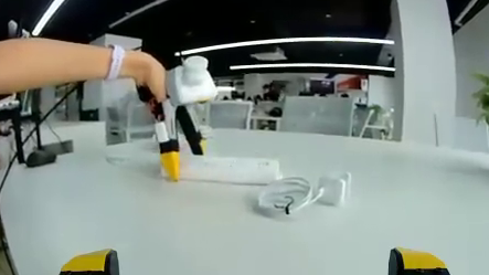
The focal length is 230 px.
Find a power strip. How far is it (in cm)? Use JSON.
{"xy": [241, 170], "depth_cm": 35.9}
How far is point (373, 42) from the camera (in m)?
3.596
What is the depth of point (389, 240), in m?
0.192
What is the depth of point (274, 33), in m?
4.234
